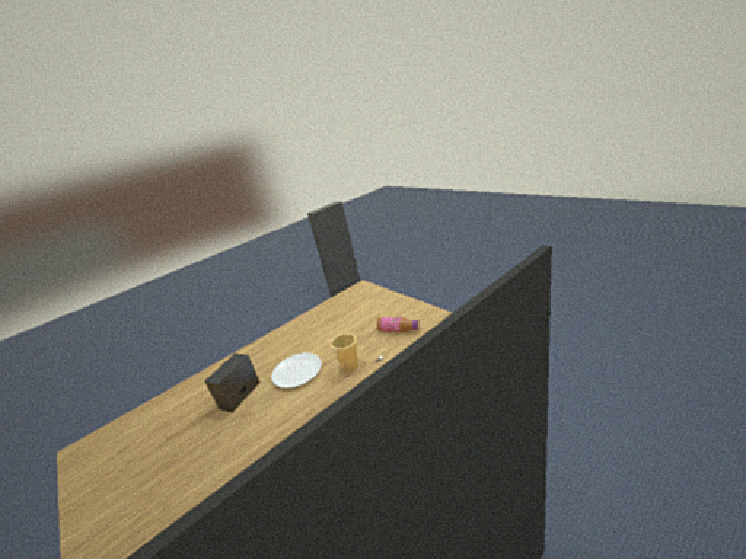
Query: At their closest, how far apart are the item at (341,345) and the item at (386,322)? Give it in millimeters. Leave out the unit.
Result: 121
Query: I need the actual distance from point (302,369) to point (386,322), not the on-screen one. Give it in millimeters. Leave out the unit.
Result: 273
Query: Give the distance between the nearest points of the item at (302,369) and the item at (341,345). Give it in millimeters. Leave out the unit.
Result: 54
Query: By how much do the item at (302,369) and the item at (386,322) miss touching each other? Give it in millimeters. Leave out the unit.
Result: 188
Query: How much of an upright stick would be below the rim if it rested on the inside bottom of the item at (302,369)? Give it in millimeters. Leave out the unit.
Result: 10
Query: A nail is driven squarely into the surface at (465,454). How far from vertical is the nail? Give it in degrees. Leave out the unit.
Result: 90
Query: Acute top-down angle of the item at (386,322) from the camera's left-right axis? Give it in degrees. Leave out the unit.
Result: 19
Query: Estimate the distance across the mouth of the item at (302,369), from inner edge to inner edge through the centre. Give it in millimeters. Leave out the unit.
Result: 134
